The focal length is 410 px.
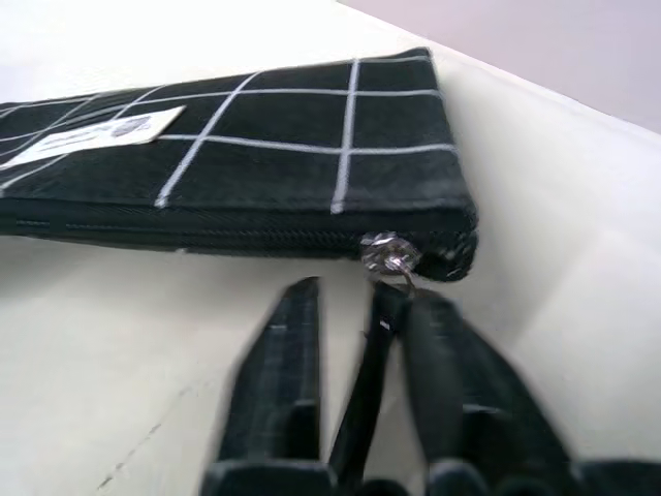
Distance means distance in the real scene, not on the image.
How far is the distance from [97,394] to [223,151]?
0.275 ft

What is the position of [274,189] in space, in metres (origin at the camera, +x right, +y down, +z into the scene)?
(-0.012, -0.014, 0.095)

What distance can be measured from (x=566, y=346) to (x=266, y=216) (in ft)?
0.310

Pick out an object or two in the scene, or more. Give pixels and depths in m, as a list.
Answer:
- zipper strap (364,384): 0.089 m

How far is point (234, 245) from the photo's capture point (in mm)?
97

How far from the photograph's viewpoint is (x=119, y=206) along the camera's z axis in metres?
0.096

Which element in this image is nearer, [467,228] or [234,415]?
[234,415]

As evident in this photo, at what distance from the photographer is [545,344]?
0.392 ft

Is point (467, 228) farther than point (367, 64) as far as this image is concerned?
No

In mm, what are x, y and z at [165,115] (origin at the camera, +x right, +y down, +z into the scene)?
(-53, -44, 135)

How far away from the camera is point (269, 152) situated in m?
0.108

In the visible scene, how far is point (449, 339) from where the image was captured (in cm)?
7.5

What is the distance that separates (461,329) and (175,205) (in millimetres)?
67

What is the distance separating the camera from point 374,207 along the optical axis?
0.289 ft

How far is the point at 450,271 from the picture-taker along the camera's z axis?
9.5cm

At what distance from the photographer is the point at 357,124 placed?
0.115 m

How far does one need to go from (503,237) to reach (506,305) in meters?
0.026

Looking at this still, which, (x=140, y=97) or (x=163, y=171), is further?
(x=140, y=97)
